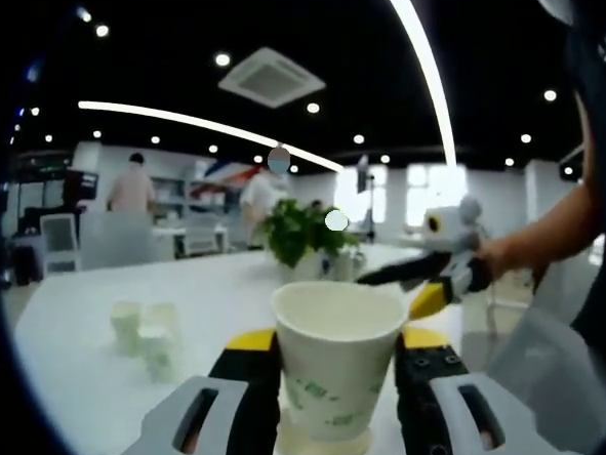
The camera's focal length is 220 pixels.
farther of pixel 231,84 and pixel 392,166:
Pixel 392,166.
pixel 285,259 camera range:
0.77 m.
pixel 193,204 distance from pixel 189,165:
0.98 m.
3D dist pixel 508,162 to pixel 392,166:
3.14 m.
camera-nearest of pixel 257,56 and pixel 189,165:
Pixel 257,56.
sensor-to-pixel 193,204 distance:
4.85 m.
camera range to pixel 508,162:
3.22 m.
